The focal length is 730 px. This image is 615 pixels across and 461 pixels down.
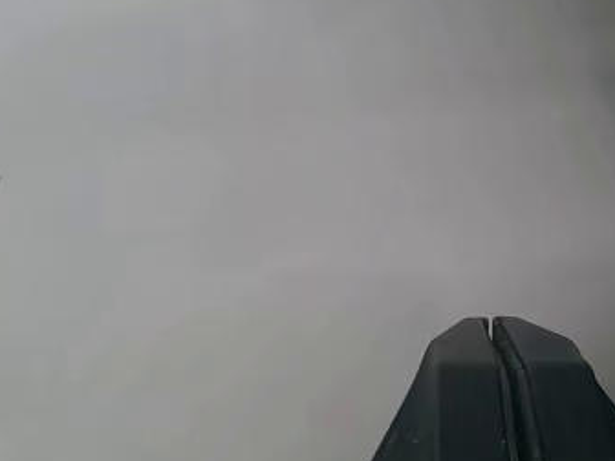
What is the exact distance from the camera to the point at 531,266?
12.1 centimetres

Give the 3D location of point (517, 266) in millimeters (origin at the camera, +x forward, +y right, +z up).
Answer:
(122, 36, -6)

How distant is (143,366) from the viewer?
0.408 feet

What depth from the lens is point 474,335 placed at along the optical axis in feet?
0.266

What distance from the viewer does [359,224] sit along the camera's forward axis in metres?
0.131

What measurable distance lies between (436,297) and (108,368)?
5.6cm

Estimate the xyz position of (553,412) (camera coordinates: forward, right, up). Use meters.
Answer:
(0.065, 0.023, -0.017)

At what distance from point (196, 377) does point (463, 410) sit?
2.52 inches

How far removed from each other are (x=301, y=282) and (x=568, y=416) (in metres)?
0.068

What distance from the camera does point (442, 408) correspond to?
67 mm

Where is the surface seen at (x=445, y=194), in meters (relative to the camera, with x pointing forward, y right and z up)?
(0.132, 0.025, 0.007)

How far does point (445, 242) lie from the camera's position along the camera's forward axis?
0.414 ft

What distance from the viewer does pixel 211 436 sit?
0.115 meters

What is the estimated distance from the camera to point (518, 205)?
0.421ft

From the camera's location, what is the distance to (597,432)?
0.206 ft

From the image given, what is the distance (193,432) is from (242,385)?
0.011 metres
